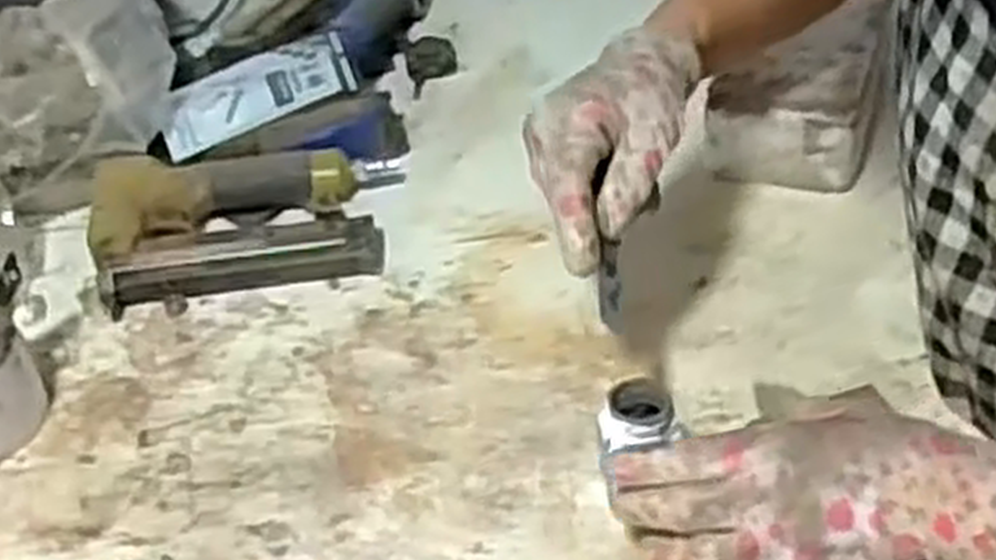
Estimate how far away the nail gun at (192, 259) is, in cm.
82.1
